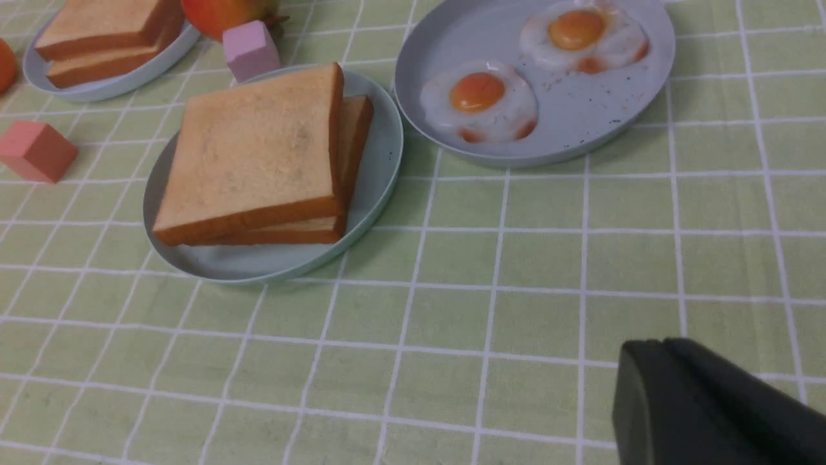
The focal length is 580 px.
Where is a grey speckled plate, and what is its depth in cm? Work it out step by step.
Location: (592, 104)
Endpoints: (395, 83), (664, 83)
Size in the image = 664 - 395 = 269 px
Real size ≈ 17.8 cm
Distance = focal length * real size / size in the image = 580 * 17.8 / 269 = 38.4 cm
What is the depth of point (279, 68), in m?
0.47
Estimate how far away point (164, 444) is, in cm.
32.4
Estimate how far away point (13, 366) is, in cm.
38.1
